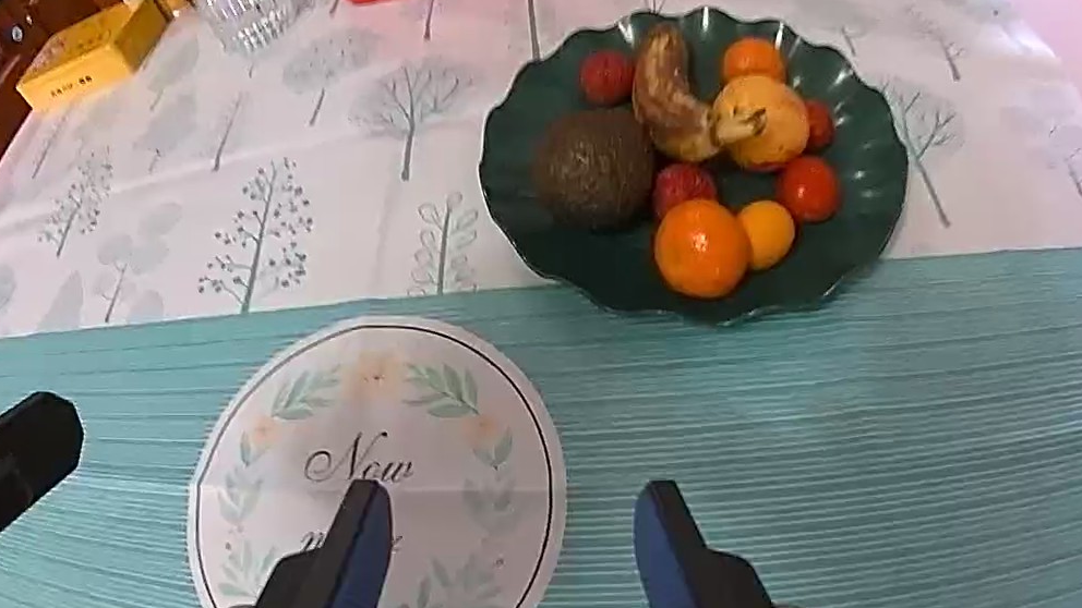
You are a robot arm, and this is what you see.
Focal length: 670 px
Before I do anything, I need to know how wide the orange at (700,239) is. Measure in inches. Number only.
1.8
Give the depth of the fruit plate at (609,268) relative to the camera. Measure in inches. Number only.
13.0
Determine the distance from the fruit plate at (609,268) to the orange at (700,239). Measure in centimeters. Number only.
5.3
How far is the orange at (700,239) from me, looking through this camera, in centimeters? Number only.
29.5
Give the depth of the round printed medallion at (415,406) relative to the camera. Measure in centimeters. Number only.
33.2
